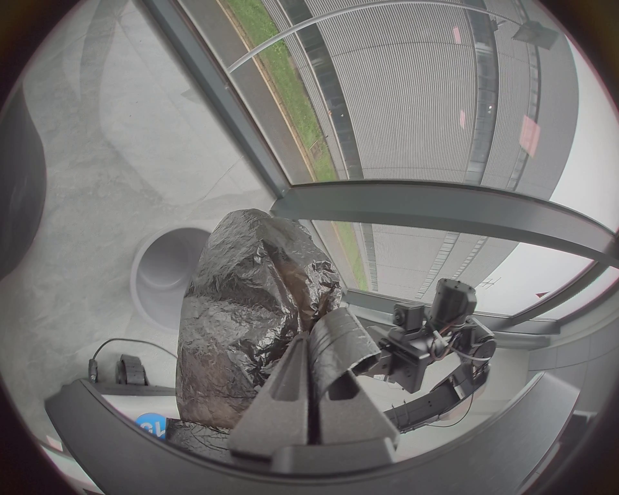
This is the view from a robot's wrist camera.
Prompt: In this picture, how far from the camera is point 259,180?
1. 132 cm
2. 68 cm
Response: 2

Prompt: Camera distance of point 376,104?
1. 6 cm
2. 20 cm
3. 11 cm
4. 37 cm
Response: 4

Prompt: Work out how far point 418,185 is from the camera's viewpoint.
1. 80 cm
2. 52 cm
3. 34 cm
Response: 2

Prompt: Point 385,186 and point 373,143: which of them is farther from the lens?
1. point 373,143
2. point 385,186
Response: 2

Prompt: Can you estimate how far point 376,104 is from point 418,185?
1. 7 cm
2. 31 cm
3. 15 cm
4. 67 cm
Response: 2

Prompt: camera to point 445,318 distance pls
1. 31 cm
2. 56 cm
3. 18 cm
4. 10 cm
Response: 3

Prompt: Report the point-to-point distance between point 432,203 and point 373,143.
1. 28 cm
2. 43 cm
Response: 1

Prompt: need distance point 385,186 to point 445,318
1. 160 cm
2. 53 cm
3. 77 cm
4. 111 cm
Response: 2

